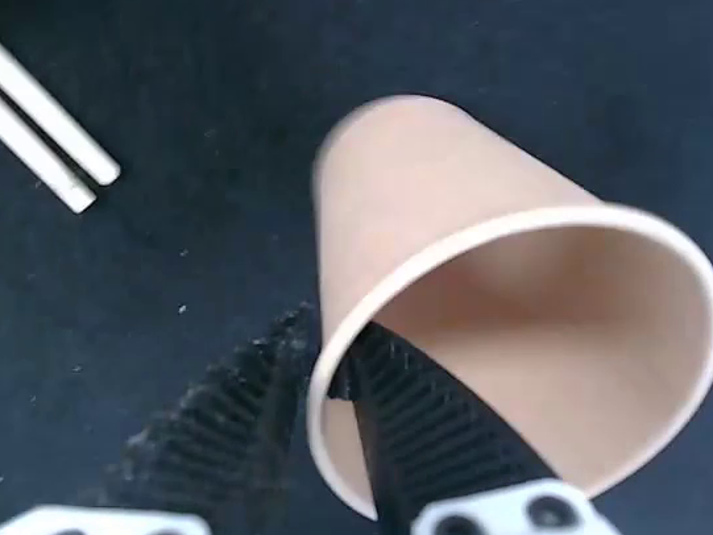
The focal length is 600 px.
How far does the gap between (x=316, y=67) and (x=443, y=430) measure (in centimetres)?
11.2

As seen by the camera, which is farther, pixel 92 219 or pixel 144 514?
pixel 92 219

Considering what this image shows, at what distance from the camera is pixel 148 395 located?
0.187 meters

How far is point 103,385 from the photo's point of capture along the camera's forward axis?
0.601 feet

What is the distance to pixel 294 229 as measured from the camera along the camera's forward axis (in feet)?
0.596

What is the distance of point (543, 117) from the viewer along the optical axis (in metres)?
0.187

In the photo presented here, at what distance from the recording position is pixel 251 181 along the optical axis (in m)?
0.175

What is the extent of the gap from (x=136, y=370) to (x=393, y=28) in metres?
0.127

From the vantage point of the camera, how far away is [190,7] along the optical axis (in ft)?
0.520

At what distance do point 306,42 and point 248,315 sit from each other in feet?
0.272

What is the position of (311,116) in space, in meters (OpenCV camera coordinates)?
(-0.013, -0.044, 0.173)

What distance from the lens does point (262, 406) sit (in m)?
0.104

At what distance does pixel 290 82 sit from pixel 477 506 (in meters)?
0.127

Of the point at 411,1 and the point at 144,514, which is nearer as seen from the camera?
the point at 144,514

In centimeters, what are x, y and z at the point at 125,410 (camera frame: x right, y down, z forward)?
(-7.0, 4.4, 18.7)

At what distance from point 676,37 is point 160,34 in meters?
0.158

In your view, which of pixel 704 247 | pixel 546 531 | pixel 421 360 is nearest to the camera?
pixel 546 531

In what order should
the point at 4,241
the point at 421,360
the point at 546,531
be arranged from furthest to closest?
1. the point at 4,241
2. the point at 421,360
3. the point at 546,531

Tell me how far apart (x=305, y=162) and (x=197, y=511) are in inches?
4.48

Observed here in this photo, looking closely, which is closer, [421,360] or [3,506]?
[421,360]

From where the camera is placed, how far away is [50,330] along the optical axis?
17.5cm

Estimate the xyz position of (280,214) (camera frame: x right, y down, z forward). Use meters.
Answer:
(-0.023, -0.016, 0.179)

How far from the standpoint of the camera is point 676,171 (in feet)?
0.662
